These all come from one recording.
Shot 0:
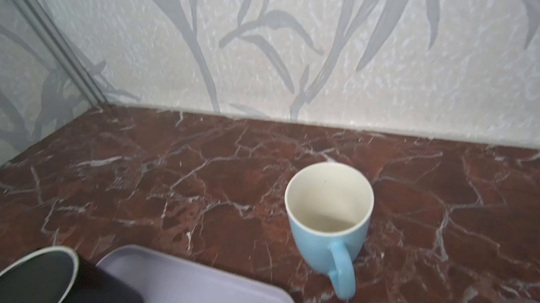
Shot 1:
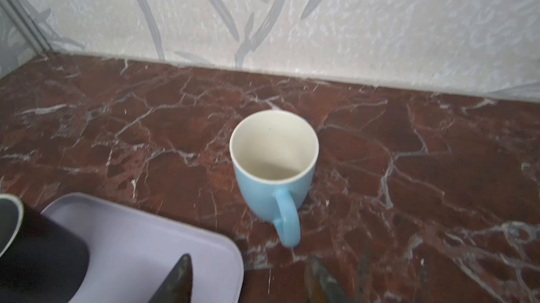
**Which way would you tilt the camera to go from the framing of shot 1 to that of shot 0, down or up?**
Up.

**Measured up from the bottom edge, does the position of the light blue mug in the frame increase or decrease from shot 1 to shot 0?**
Decrease.

